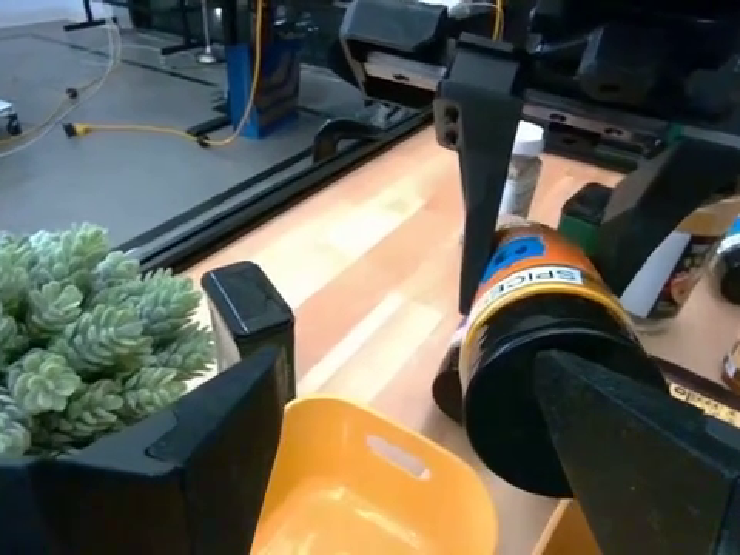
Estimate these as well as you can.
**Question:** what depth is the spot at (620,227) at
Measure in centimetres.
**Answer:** Roughly 17.2 centimetres from the viewpoint.

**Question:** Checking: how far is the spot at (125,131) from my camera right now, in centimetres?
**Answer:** Roughly 269.6 centimetres from the viewpoint.

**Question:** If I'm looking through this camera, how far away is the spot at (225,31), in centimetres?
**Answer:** Depth: 250.7 centimetres.

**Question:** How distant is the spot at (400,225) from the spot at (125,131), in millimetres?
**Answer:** It's about 2717 millimetres.

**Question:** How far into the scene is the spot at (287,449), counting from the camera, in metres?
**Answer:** 0.228 metres.

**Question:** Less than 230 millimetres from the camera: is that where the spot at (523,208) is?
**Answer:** No

